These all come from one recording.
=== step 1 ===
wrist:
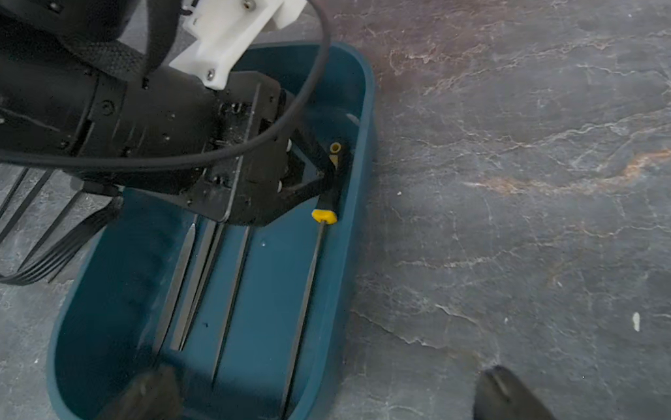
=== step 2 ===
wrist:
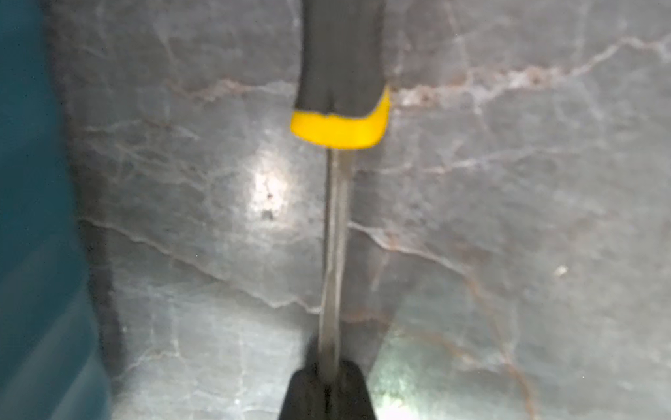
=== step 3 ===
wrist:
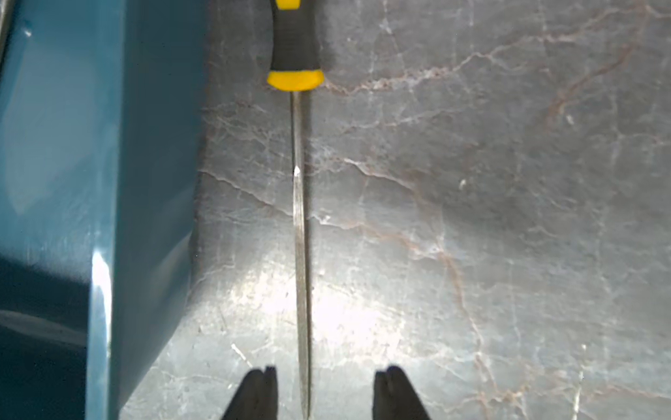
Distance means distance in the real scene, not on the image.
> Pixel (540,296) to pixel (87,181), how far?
About 6.3in.
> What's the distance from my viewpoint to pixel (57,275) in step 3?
About 6.8in.
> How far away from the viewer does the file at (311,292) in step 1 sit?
About 11.5in.
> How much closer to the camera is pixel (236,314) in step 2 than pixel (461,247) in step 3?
1.9in.
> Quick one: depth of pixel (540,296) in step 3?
About 5.8in.
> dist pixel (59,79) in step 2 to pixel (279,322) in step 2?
About 2.4in.
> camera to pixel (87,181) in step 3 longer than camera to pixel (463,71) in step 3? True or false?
True.
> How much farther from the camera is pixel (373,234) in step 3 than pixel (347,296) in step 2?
2.3in.
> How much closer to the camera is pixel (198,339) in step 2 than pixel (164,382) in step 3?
3.0in.
